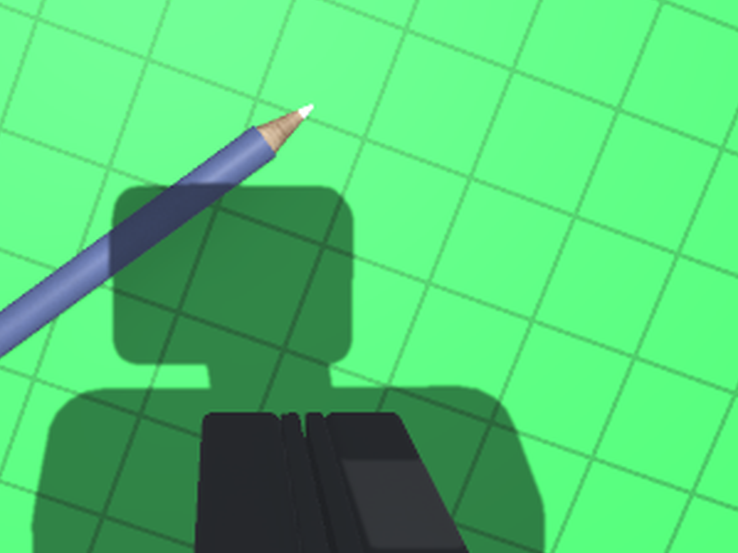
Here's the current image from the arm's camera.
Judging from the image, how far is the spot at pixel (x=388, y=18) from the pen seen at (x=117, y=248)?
9.4 cm
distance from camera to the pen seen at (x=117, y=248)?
22.7 cm
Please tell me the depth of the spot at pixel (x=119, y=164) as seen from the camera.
23.2 cm
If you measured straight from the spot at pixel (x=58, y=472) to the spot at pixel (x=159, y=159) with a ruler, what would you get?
9.2 cm
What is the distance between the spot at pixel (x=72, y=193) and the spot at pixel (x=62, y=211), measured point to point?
0.5 cm
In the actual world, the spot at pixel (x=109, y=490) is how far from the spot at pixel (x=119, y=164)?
9.1 cm
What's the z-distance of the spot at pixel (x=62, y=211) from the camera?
23.2 cm
